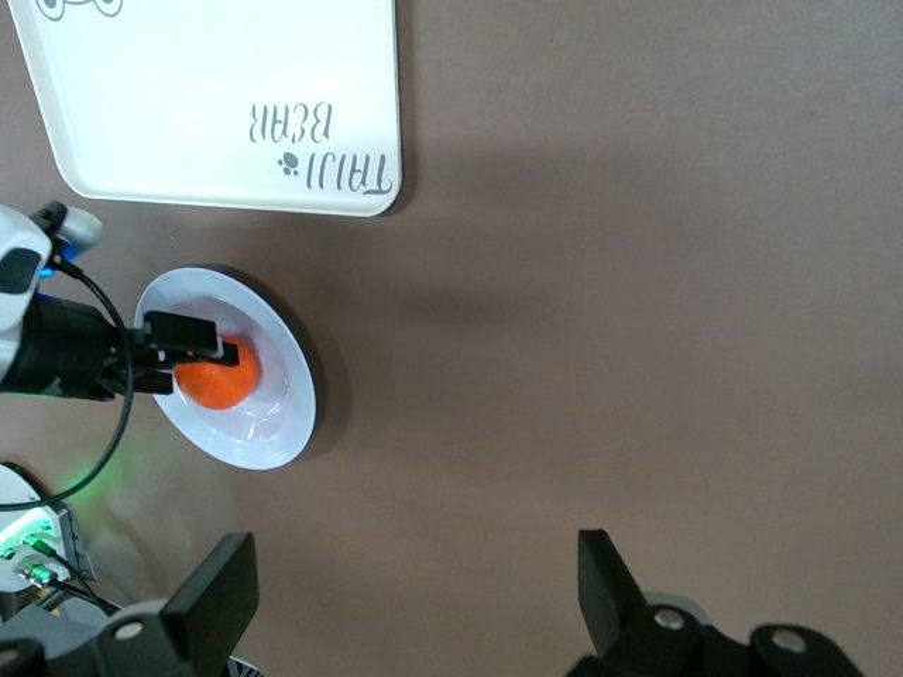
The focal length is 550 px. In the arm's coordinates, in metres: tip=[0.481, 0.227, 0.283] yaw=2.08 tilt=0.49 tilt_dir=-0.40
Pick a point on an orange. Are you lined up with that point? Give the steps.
Orange: pixel (217, 387)
Spot straight below the gripper: (584, 280)
Gap right in the picture ≈ -0.318 m
Gap up in the picture ≈ -0.120 m
Picture right, in the arm's axes = (cos(yaw), sin(yaw)) = (cos(2.08), sin(2.08)) = (-0.487, 0.873)
Picture up, in the arm's axes = (-sin(yaw), cos(yaw)) = (-0.873, -0.487)
Move = gap right · picture right + gap up · picture up = -0.318 · (-0.487, 0.873) + (-0.120) · (-0.873, -0.487) = (0.260, -0.219) m
Goal = tip + move = (0.481, 0.227) + (0.260, -0.219) = (0.741, 0.008) m
Length of the move = √(0.260² + (-0.219)²) = 0.340 m
Lined up (within 0.02 m)? 0.340 ≥ 0.02, so no
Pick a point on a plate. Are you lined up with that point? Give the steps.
Plate: pixel (264, 430)
Spot straight below the gripper: (584, 280)
Gap right in the picture ≈ -0.304 m
Gap up in the picture ≈ -0.185 m
Picture right, in the arm's axes = (cos(yaw), sin(yaw)) = (cos(2.08), sin(2.08)) = (-0.487, 0.873)
Picture up, in the arm's axes = (-sin(yaw), cos(yaw)) = (-0.873, -0.487)
Move = gap right · picture right + gap up · picture up = -0.304 · (-0.487, 0.873) + (-0.185) · (-0.873, -0.487) = (0.310, -0.175) m
Goal = tip + move = (0.481, 0.227) + (0.310, -0.175) = (0.791, 0.052) m
Length of the move = √(0.310² + (-0.175)²) = 0.356 m
Lined up (within 0.02 m)? 0.356 ≥ 0.02, so no
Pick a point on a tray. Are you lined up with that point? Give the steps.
Tray: pixel (256, 105)
Spot straight below the gripper: (584, 280)
Gap right in the picture ≈ -0.276 m
Gap up in the picture ≈ 0.122 m
Picture right, in the arm's axes = (cos(yaw), sin(yaw)) = (cos(2.08), sin(2.08)) = (-0.487, 0.873)
Picture up, in the arm's axes = (-sin(yaw), cos(yaw)) = (-0.873, -0.487)
Move = gap right · picture right + gap up · picture up = -0.276 · (-0.487, 0.873) + 0.122 · (-0.873, -0.487) = (0.028, -0.300) m
Goal = tip + move = (0.481, 0.227) + (0.028, -0.300) = (0.509, -0.073) m
Length of the move = √(0.028² + (-0.300)²) = 0.301 m
Lined up (within 0.02 m)? 0.301 ≥ 0.02, so no
